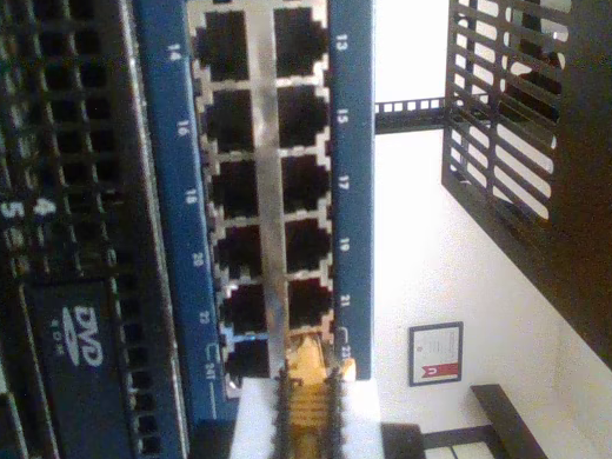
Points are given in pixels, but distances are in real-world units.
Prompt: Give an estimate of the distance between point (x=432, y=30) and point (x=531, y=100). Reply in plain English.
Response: They're about 248.4 cm apart.

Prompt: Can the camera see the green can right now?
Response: no

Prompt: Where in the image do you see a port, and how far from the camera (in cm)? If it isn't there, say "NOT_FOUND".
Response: (x=310, y=306), 16.1 cm

